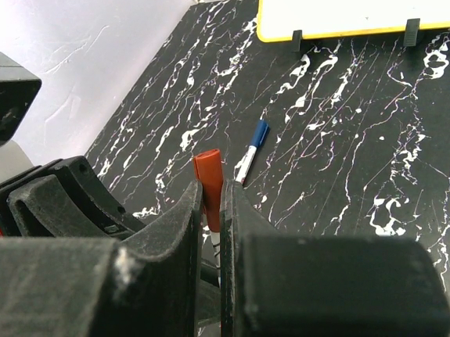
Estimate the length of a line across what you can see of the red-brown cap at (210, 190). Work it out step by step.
Real span: about 3.9 cm
Endpoints: (206, 151), (216, 231)
Span in the image = sqrt((216 - 206)^2 + (231 - 151)^2) = 81 px
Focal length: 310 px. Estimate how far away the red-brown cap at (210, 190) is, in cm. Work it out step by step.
Distance = focal length * real span / span in the image = 310 * 3.9 / 81 = 14.9 cm
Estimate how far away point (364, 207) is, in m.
0.30
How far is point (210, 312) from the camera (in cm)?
15.9
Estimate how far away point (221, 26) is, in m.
0.63
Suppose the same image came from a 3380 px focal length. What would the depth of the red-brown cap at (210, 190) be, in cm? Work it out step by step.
Distance = focal length * real span / span in the image = 3380 * 3.9 / 81 = 162.7 cm
